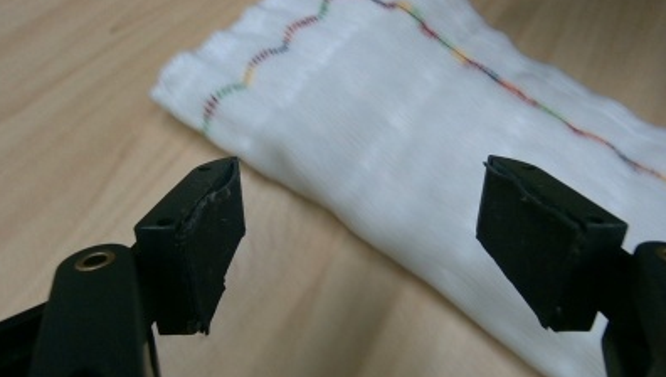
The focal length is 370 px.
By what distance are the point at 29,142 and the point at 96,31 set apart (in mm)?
73

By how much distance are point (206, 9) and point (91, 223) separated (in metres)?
0.134

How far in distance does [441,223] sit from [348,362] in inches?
2.48

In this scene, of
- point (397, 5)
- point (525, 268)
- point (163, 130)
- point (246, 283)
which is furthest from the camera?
point (397, 5)

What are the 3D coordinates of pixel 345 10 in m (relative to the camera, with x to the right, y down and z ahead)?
(0.007, -0.094, 0.192)

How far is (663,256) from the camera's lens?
0.063 meters

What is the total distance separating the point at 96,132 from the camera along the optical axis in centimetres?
17.0

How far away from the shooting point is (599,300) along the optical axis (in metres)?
0.069

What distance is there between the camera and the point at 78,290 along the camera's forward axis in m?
0.061

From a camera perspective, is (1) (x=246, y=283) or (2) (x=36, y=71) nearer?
(1) (x=246, y=283)

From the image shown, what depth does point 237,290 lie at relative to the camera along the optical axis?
0.140 meters

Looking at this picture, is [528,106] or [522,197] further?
[528,106]

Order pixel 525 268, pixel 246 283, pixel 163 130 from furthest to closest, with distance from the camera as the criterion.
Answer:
pixel 163 130 → pixel 246 283 → pixel 525 268

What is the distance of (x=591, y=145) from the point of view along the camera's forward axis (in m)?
0.173

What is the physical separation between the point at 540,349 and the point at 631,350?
0.083 metres

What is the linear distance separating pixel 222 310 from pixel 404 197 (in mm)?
83

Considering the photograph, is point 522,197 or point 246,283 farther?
point 246,283

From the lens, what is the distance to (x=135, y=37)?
198 millimetres

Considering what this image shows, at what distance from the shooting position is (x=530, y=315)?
5.41 inches

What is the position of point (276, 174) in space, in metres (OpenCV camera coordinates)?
(-0.024, -0.006, 0.159)

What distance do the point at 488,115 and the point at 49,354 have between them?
0.179 m

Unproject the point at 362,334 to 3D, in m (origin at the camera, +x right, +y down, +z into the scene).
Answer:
(0.011, 0.054, 0.134)

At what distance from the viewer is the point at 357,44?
181 mm
